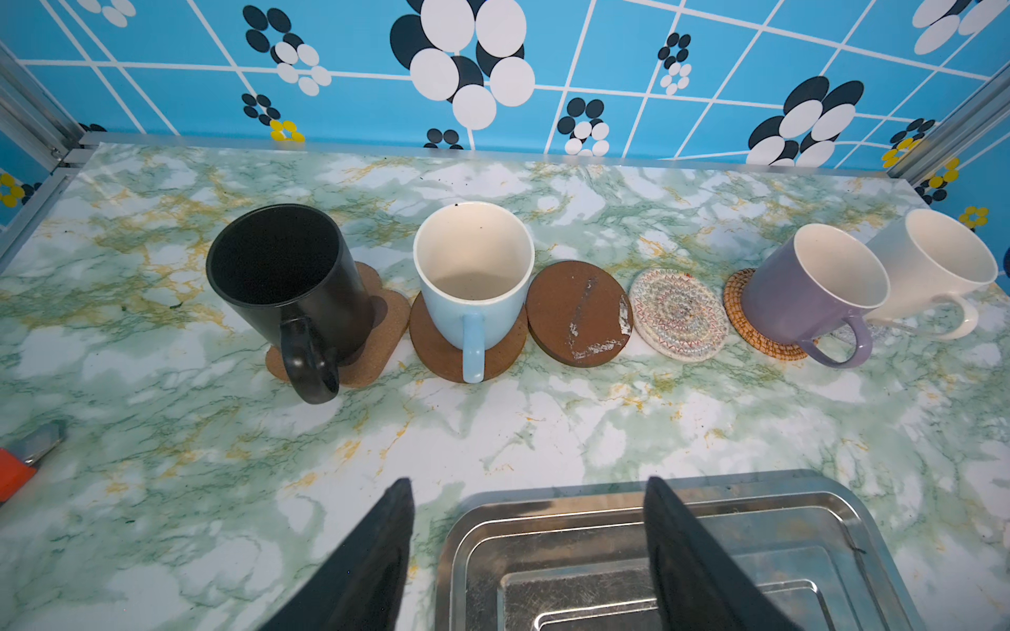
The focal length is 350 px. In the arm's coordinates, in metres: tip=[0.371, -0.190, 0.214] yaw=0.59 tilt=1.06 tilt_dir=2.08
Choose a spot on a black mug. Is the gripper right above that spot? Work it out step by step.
Black mug: at (282, 270)
Where the gripper would land: (484, 529)
Error right in the picture ≈ -0.173 m
Error up in the picture ≈ 0.164 m
Picture right, in the arm's axes = (cos(yaw), sin(yaw)) = (cos(0.59), sin(0.59)) = (0.831, 0.556)
Picture up, in the arm's axes = (-sin(yaw), cos(yaw)) = (-0.556, 0.831)
Move = error right × picture right + error up × picture up = -0.173 × (0.831, 0.556) + 0.164 × (-0.556, 0.831) = (-0.235, 0.040) m
New position = tip + move = (0.371, -0.190) + (-0.235, 0.040) = (0.136, -0.150) m
Length of the move = √((-0.235)² + 0.040²) = 0.238 m
Lined up (within 0.02 m)? 0.238 ≥ 0.02, so no
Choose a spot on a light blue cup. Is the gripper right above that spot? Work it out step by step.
Light blue cup: at (471, 242)
Where the gripper would land: (484, 529)
Error right in the picture ≈ -0.025 m
Error up in the picture ≈ 0.182 m
Picture right, in the arm's axes = (cos(yaw), sin(yaw)) = (cos(0.59), sin(0.59)) = (0.831, 0.556)
Picture up, in the arm's axes = (-sin(yaw), cos(yaw)) = (-0.556, 0.831)
Move = error right × picture right + error up × picture up = -0.025 × (0.831, 0.556) + 0.182 × (-0.556, 0.831) = (-0.122, 0.137) m
New position = tip + move = (0.371, -0.190) + (-0.122, 0.137) = (0.249, -0.053) m
Length of the move = √((-0.122)² + 0.137²) = 0.183 m
Lined up (within 0.02 m)? 0.183 ≥ 0.02, so no
